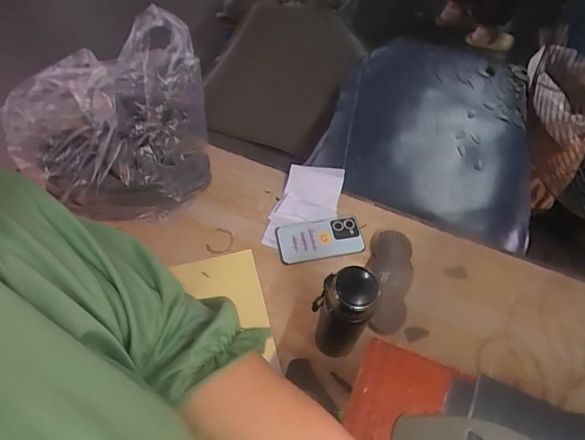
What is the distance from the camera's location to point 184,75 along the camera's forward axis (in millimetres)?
737

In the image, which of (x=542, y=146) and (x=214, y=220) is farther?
(x=542, y=146)

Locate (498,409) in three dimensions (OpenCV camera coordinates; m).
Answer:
(0.215, 0.197, 0.441)

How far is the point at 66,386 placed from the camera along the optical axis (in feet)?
0.758

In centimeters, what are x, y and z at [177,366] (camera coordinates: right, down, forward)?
(-9.0, 11.5, 33.2)

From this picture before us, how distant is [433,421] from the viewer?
0.438m

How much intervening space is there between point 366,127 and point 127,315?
1068 millimetres

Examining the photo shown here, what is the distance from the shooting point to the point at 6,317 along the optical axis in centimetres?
21.2

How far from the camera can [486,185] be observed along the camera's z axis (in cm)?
122.0

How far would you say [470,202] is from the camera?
120.7 centimetres

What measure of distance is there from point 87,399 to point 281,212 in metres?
0.660

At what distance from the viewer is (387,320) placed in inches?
29.85

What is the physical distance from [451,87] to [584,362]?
0.989m

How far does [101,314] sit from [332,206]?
655 mm

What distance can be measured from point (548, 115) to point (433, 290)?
1019 millimetres

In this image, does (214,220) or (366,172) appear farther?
(366,172)

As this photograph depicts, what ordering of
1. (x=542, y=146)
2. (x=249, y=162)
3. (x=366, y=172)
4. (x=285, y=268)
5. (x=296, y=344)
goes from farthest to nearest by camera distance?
(x=542, y=146), (x=366, y=172), (x=249, y=162), (x=285, y=268), (x=296, y=344)

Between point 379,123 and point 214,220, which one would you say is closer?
point 214,220

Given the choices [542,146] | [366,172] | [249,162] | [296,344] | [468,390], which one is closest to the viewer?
[468,390]

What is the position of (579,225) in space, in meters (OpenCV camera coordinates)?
(1.139, 0.020, 1.679)

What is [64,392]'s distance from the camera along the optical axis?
0.229 metres

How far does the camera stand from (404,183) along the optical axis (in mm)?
1201

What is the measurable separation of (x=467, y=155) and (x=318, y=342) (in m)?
0.818
